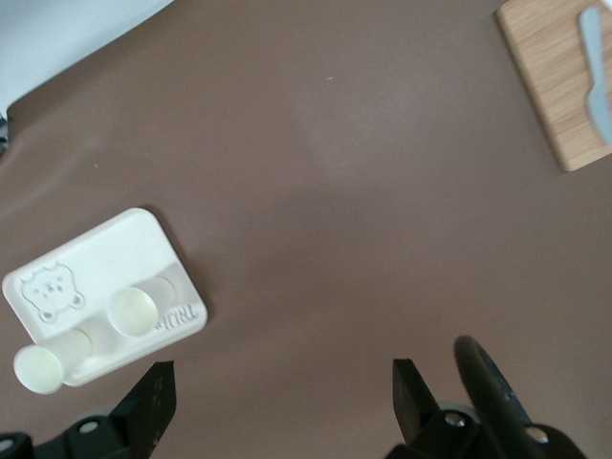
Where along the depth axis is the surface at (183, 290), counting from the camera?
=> approximately 23.4 inches
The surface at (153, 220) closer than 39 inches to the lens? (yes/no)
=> yes
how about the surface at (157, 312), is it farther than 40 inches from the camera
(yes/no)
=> no
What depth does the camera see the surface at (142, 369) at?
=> approximately 24.9 inches
